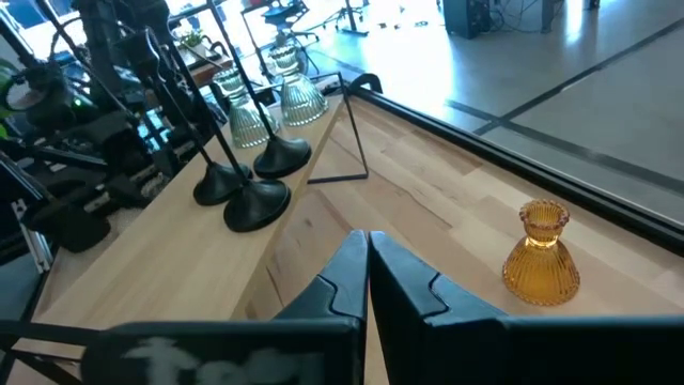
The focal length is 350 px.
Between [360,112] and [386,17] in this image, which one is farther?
[386,17]

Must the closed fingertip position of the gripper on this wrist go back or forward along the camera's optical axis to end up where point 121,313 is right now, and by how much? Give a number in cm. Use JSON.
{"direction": "forward", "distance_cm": 16.8}

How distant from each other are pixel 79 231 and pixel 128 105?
0.932 feet

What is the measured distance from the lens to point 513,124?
205.0cm

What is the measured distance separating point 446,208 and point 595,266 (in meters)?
0.178

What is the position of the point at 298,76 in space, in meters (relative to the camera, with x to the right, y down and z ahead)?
(-0.056, -0.153, 0.456)

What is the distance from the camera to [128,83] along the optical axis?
1.787 feet

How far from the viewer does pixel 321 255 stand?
0.472m

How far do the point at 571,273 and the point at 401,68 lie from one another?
3.158 meters

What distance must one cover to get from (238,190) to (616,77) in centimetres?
262.5

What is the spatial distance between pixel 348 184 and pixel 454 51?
3.063 metres

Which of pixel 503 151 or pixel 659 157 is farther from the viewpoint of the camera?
pixel 659 157

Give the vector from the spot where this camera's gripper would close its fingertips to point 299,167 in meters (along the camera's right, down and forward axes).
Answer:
(-0.055, -0.046, 0.264)

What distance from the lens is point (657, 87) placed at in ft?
6.323

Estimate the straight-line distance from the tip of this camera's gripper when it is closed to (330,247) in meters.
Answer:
0.373

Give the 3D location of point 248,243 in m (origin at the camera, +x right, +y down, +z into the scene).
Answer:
(-0.080, 0.043, 0.301)

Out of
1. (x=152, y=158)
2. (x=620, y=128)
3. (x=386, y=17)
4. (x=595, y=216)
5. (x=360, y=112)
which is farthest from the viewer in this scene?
(x=386, y=17)

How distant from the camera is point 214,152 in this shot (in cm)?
47.3

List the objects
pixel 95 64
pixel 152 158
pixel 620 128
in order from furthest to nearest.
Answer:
pixel 620 128
pixel 95 64
pixel 152 158

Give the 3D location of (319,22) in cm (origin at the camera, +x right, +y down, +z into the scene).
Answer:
(-28.3, -215.1, 438.8)

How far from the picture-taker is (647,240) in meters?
0.351

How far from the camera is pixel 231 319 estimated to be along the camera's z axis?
0.797 ft

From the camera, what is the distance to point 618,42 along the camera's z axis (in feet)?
8.025

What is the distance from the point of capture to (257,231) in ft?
1.021

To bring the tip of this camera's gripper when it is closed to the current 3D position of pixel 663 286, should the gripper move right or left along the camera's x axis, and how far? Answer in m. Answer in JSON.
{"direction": "right", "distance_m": 0.282}

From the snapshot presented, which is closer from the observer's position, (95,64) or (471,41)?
(95,64)

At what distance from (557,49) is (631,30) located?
19.50 inches
